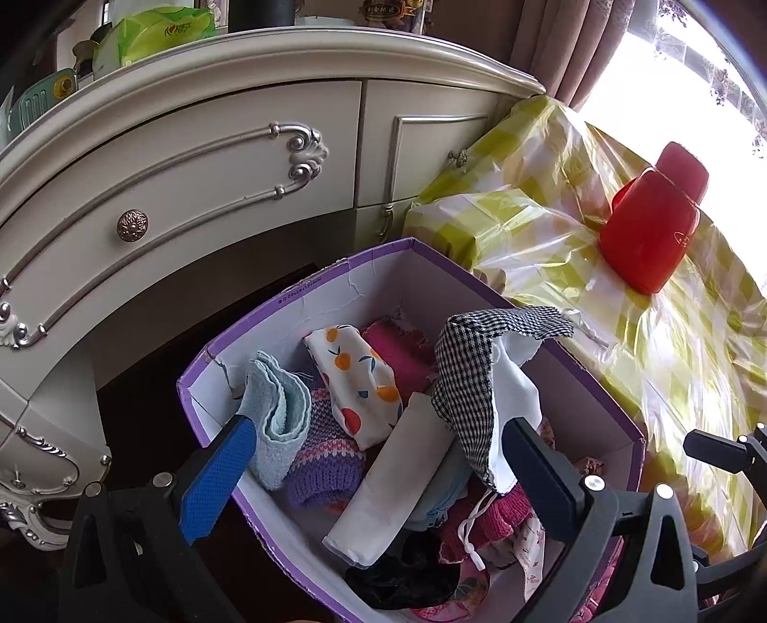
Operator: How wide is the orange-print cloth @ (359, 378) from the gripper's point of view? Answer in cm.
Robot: 5.2 cm
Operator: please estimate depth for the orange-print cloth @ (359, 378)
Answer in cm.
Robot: 22.1 cm
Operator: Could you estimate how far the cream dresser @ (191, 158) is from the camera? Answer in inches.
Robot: 6.7 in
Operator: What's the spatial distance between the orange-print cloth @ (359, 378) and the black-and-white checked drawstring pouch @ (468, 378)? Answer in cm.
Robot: 8.9 cm
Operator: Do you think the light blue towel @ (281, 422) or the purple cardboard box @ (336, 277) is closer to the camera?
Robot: The light blue towel
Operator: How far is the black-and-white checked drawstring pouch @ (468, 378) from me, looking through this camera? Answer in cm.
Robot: 16.1 cm
